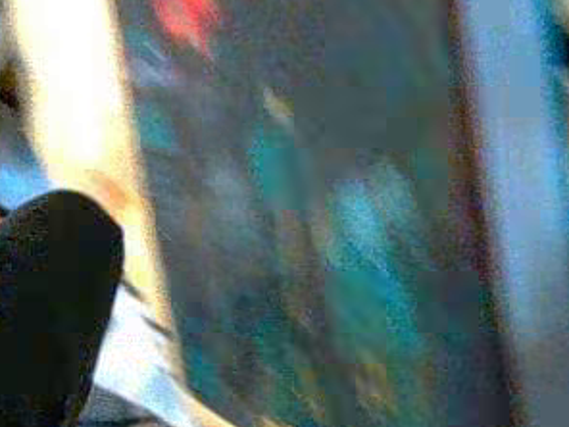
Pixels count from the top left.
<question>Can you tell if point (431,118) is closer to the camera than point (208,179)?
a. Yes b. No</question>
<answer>a. Yes</answer>
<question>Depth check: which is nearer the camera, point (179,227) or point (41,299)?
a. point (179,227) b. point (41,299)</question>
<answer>b. point (41,299)</answer>
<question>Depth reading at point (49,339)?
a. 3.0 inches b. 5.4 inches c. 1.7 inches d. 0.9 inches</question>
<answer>a. 3.0 inches</answer>
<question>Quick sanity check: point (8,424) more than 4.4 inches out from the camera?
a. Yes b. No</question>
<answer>b. No</answer>
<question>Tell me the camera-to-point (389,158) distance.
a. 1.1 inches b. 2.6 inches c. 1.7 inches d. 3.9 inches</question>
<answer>d. 3.9 inches</answer>
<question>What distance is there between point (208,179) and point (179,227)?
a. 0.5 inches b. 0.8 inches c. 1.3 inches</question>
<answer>c. 1.3 inches</answer>
